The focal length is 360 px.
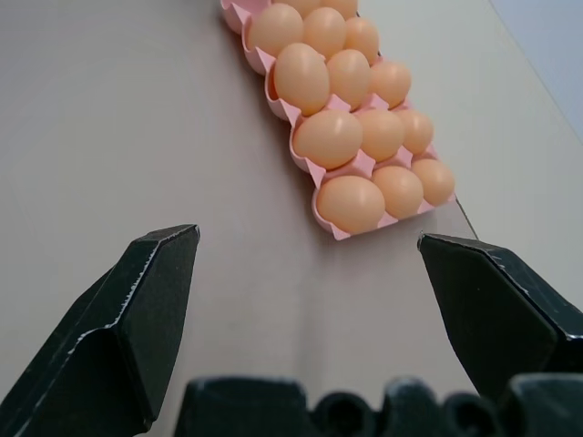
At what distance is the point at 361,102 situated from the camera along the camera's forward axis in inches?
11.35

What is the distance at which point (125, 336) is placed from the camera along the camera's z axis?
0.058 metres

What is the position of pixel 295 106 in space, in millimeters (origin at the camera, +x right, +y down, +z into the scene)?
(6, -79, 253)

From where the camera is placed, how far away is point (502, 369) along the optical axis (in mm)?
68

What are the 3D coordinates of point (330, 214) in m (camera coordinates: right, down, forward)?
(0.028, -0.002, 0.234)

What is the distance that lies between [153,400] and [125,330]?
0.018 meters

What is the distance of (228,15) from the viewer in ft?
0.919

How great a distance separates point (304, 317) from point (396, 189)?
0.362 feet

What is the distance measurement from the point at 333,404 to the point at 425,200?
254mm

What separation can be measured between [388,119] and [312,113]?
0.189 ft

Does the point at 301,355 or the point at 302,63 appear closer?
the point at 301,355

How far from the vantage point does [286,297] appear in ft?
0.715

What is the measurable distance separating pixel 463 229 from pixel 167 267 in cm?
31.3

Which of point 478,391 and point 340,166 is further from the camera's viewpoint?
point 340,166

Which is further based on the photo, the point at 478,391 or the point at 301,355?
the point at 301,355

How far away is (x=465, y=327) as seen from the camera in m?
0.080

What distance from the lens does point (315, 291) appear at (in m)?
0.230

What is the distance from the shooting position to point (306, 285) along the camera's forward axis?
0.229 metres

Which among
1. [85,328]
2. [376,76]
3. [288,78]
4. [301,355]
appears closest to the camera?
[85,328]

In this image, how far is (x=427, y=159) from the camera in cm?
29.3

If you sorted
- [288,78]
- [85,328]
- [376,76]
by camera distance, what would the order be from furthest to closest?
[376,76] → [288,78] → [85,328]

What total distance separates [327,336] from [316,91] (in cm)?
16.6

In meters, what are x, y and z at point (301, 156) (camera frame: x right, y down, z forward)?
(0.009, -0.042, 0.245)
